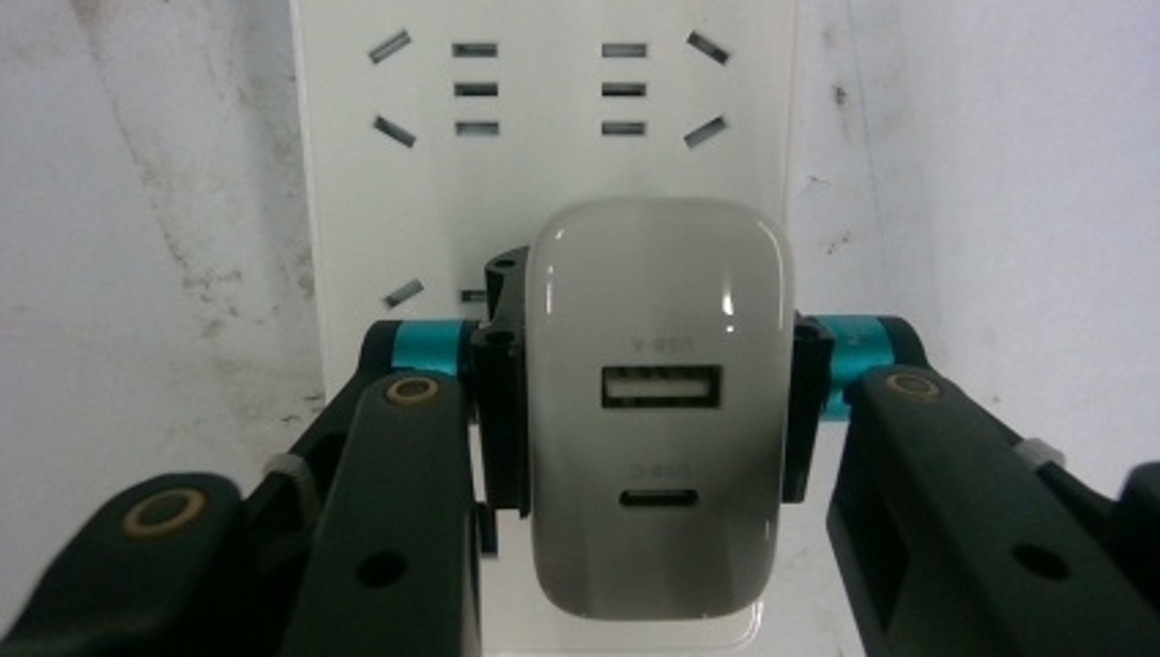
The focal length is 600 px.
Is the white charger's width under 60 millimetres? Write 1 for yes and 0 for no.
1

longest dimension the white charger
60 millimetres

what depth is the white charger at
82 millimetres

